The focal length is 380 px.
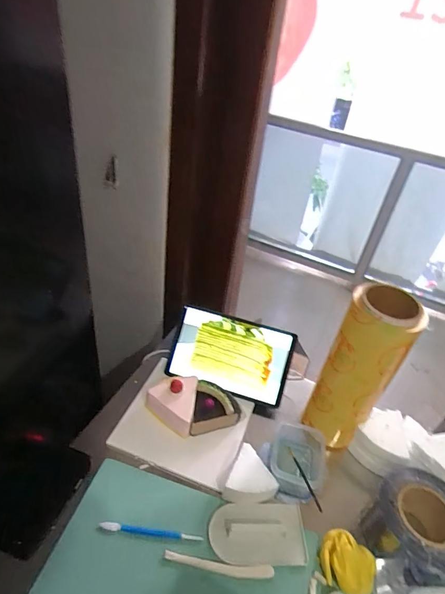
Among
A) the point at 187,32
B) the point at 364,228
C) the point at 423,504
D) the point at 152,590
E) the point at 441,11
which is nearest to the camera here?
the point at 152,590

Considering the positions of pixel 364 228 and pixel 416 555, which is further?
pixel 364 228

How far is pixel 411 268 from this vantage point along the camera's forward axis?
2078mm

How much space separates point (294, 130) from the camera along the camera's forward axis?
1828mm

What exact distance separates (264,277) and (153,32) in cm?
157.7

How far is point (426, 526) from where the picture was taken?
59.4 centimetres

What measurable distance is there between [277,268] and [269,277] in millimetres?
78

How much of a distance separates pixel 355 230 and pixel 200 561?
1877 mm

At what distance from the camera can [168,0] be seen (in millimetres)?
697

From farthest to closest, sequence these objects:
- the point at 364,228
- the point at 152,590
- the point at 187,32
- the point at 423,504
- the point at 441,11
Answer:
the point at 364,228 → the point at 441,11 → the point at 187,32 → the point at 423,504 → the point at 152,590

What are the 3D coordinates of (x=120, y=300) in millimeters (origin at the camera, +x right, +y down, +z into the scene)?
(-271, 10, 1002)

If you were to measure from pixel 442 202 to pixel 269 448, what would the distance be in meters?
1.682

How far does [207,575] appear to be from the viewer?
20.37 inches

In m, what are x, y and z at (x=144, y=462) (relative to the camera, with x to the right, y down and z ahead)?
(-0.128, 0.272, 0.626)

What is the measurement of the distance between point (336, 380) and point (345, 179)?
1.557 meters

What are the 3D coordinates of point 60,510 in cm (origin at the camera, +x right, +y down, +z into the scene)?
(-24.0, 31.7, 56.7)

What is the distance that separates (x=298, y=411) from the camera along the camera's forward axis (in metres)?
0.769

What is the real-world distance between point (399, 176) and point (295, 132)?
535 mm

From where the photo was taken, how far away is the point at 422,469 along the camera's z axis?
59.5 centimetres

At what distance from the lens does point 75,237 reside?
0.857m

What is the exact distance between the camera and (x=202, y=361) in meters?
0.749

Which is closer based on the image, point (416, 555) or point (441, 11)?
point (416, 555)
